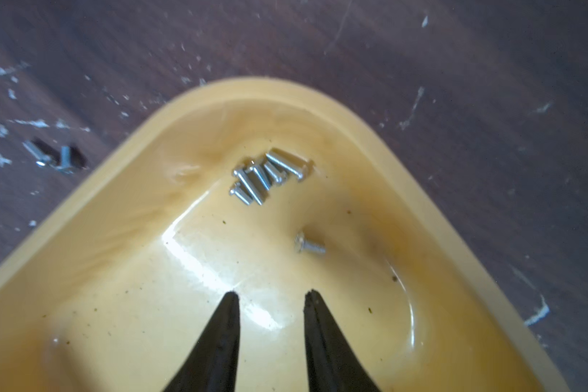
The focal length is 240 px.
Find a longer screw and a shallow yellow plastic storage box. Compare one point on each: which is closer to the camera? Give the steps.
Longer screw: at (240, 173), depth: about 13.2 cm
Shallow yellow plastic storage box: at (91, 313), depth: about 15.7 cm
Depths: 13.2 < 15.7
Answer: longer screw
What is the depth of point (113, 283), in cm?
15.3
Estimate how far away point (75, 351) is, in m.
0.159
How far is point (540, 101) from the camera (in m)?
0.115
